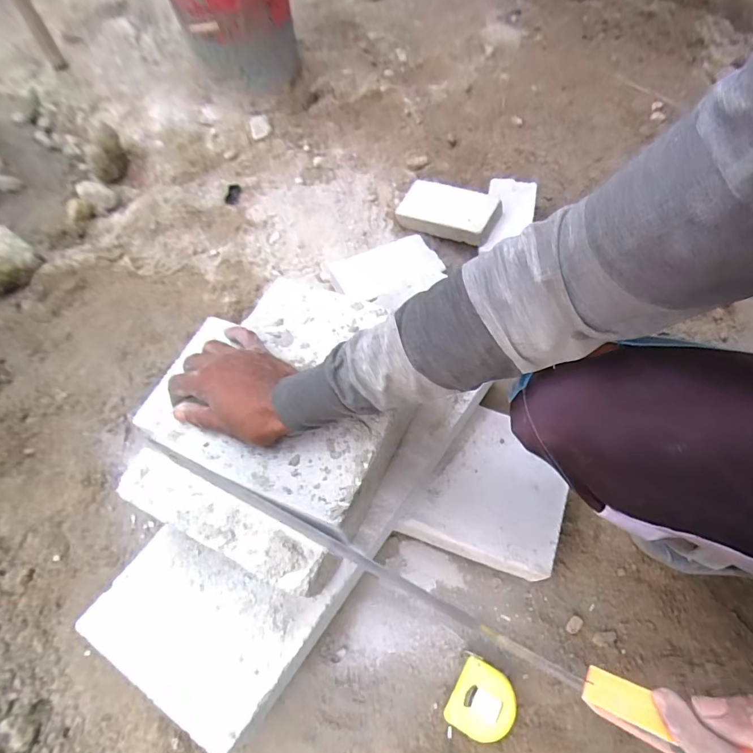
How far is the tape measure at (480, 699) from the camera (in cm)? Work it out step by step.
Opposite edges: (499, 671), (468, 738)
Real size: about 9.0 cm
Size in pixels = sqrt((499 - 468)^2 + (738 - 671)^2) = 74 px
Focal length: about 440 px
Depth = focal length * real size / size in pixels = 440 * 9.0 / 74 = 53.5 cm
